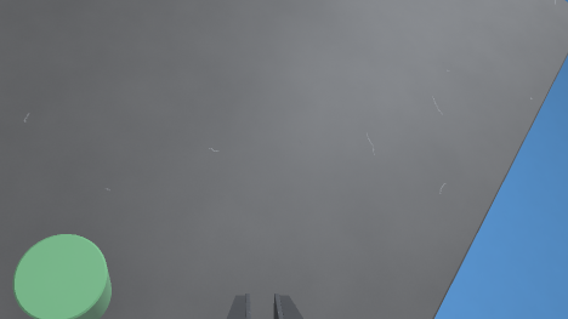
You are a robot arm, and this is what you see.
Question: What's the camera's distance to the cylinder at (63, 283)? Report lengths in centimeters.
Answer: 15.0 cm

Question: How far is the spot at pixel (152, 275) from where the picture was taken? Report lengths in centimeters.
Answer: 20.4 cm

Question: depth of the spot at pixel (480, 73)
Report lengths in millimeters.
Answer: 354 mm

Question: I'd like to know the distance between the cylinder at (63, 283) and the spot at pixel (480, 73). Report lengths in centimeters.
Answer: 33.5 cm

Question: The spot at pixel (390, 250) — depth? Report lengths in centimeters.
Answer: 25.5 cm

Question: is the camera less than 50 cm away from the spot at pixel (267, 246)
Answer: Yes

